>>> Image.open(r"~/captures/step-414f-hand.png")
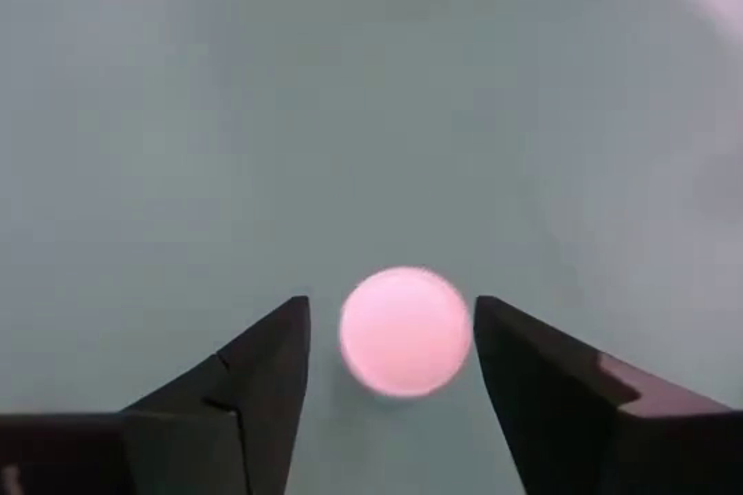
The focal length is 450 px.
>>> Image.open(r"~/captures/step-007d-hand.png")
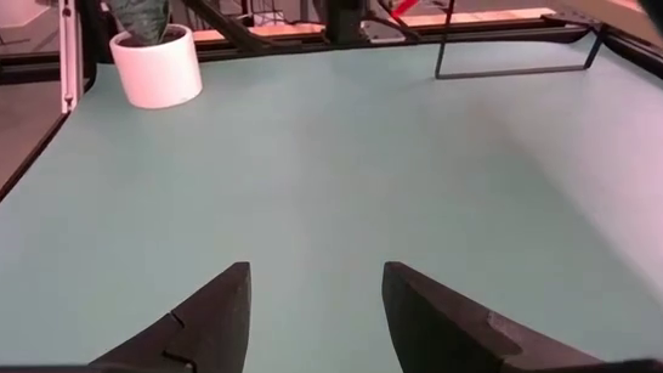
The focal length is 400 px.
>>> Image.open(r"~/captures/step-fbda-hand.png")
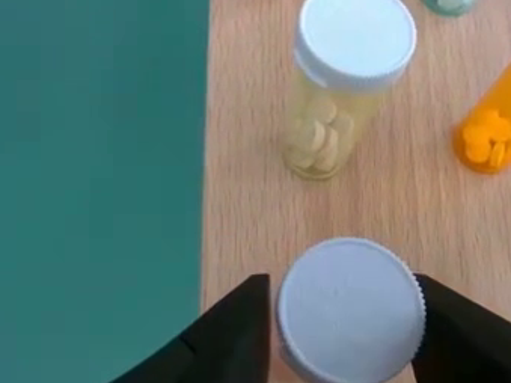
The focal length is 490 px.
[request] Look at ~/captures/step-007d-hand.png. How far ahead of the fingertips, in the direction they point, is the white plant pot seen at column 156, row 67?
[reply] 39.3cm
